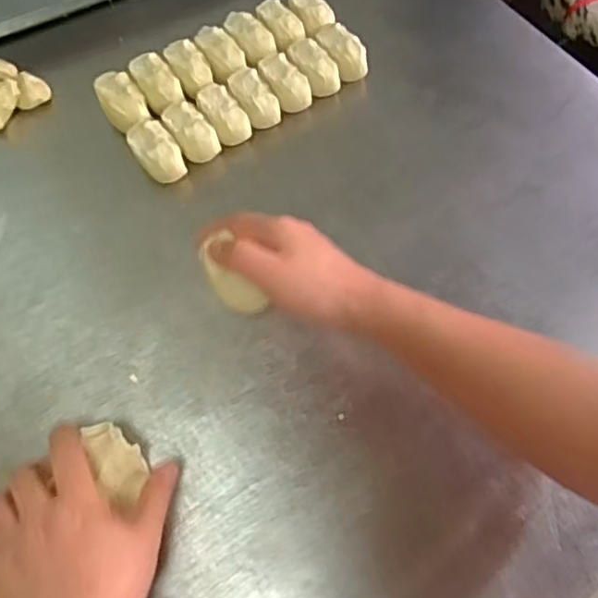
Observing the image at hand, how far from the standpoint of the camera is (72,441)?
0.531 metres

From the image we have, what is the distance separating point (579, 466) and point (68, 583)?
347mm

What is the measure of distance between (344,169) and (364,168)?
23mm

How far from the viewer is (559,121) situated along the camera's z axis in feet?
2.290

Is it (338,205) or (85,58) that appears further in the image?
(85,58)

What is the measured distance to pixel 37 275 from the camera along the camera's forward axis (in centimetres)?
67.4

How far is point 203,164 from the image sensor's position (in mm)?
717

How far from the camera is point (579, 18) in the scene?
98.7 cm

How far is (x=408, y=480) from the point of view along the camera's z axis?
1.888 feet

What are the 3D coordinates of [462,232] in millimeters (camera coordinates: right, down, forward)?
(174, -72, 647)

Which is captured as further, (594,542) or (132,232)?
(132,232)

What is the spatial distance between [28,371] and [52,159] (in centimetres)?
24.4

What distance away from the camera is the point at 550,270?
25.00 inches

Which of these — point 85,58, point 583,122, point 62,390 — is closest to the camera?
point 62,390

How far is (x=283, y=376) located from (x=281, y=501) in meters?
0.108

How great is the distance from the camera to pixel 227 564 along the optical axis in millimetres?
548

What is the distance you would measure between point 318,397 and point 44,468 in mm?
228

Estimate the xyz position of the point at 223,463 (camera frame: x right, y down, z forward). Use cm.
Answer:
(-6.2, 13.9, 58.1)

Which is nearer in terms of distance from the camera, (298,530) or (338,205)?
(298,530)

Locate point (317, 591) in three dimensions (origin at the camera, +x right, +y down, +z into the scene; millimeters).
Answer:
(19, 235, 546)

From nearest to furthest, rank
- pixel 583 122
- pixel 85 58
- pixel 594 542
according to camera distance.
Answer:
pixel 594 542
pixel 583 122
pixel 85 58

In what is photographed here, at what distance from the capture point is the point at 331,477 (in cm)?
57.5

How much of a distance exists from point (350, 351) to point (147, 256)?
231mm
